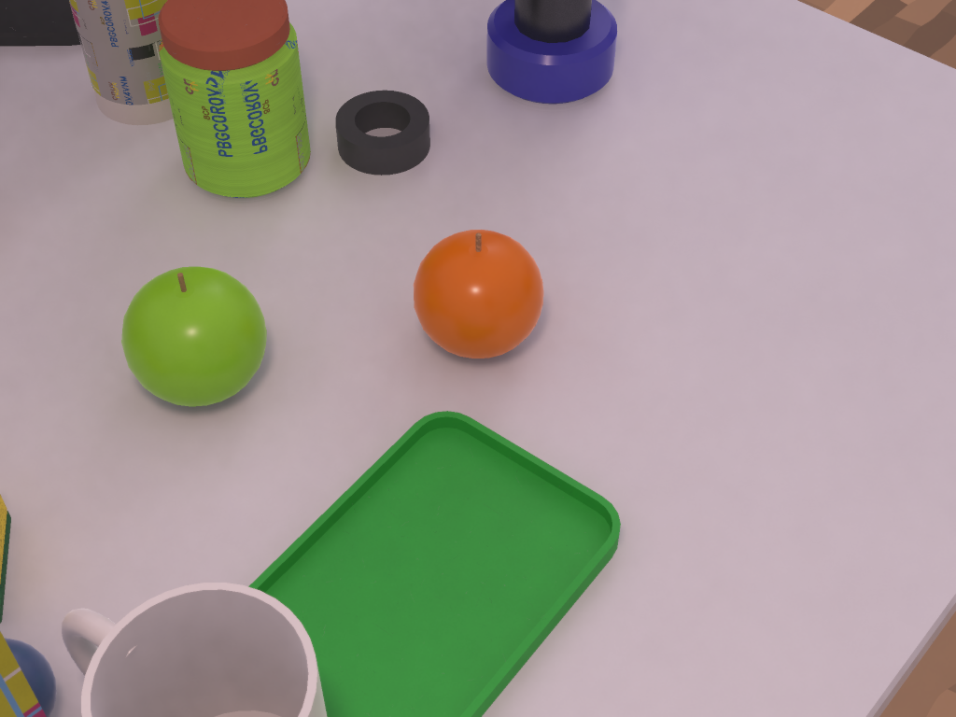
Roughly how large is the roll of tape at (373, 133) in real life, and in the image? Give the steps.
Physical size ~ 5.3 cm
Edge pixels: (336, 133), (429, 133)
Apparent size = 429 - 336 = 93 px
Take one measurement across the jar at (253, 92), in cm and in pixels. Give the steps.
Physical size ~ 7.0 cm
Edge pixels: (170, 103), (301, 87)
Apparent size = sqrt((301 - 170)**2 + (103 - 87)**2) = 132 px
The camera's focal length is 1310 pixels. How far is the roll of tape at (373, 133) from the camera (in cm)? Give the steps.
Distance = focal length * physical size / apparent size = 1310 * 5.3 / 93 = 74.7 cm
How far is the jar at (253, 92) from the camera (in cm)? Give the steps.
Distance = focal length * physical size / apparent size = 1310 * 7.0 / 132 = 69.5 cm
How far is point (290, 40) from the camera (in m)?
0.692
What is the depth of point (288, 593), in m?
0.563
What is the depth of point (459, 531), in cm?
58.4
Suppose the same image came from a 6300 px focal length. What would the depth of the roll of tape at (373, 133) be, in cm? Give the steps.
Distance = focal length * physical size / apparent size = 6300 * 5.3 / 93 = 359.0 cm
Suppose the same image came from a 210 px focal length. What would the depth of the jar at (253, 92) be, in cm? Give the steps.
Distance = focal length * physical size / apparent size = 210 * 7.0 / 132 = 11.1 cm
